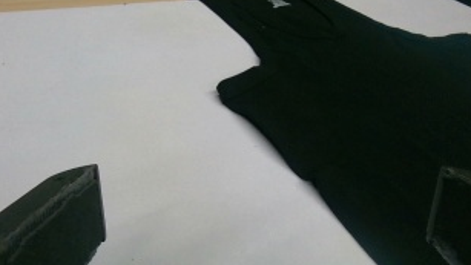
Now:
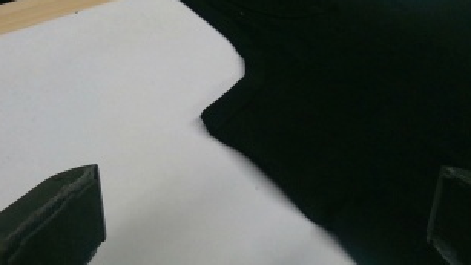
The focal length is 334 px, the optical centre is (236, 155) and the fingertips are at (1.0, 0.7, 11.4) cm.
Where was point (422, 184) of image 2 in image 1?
[399, 167]
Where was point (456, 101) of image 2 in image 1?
[438, 117]
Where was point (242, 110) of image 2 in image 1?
[252, 88]
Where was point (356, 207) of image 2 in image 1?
[338, 172]
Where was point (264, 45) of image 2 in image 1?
[278, 50]
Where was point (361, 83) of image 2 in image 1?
[356, 90]
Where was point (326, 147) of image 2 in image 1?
[319, 127]
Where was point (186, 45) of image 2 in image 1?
[212, 40]
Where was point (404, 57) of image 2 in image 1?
[397, 79]
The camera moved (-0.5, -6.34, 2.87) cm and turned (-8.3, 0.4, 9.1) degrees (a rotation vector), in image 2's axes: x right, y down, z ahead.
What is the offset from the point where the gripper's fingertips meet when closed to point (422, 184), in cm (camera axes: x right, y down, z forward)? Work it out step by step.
Same point in image 1: (399, 167)
Lens distortion: small
Without the rotation = (399, 167) rotated by (8.3, -0.4, -9.1) degrees = (394, 93)
Parallax in y = 93 - 184 = -91 px
Pixels from centre = 93 - 155 = -62 px
Depth = (focal length * move down - pixels from centre * move ahead) / parallax = (334 * (-6.34) - (-62) * 2.87) / (-91) = (-2117.56 - (-177.94)) / (-91) = -1939.62 / (-91) = 21.3 cm
Right of the camera = (x - centre x) * depth / focal length = (422 - 236) * 21.3 / 334 = 11.9 cm
Down from the camera = (y - centre y) * depth / focal length = (184 - 155) * 21.3 / 334 = 1.8 cm
From the fingertips = (right, down, depth) - fingertips = (11.9, 1.8, 21.3) - (1.0, 0.7, 11.4) = (10.9, 1.1, 9.9) cm
Between the fingers? no
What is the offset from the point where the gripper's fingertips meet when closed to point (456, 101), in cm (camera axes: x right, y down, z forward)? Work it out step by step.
Same point in image 1: (438, 117)
Lens distortion: small
Without the rotation = (438, 117) rotated by (8.3, -0.4, -9.1) degrees = (429, 35)
Parallax in y = 35 - 101 = -66 px
Pixels from centre = 35 - 155 = -120 px
Depth = (focal length * move down - pixels from centre * move ahead) / parallax = (334 * (-6.34) - (-120) * 2.87) / (-66) = (-2117.56 - (-344.4)) / (-66) = -1773.16 / (-66) = 26.9 cm
Right of the camera ≈ 17.9 cm
Down from the camera ≈ -4.4 cm
From the fingertips = (right, down, depth) - fingertips = (17.9, -4.4, 26.9) - (1.0, 0.7, 11.4) = (16.9, -5.1, 15.5) cm
Between the fingers? no
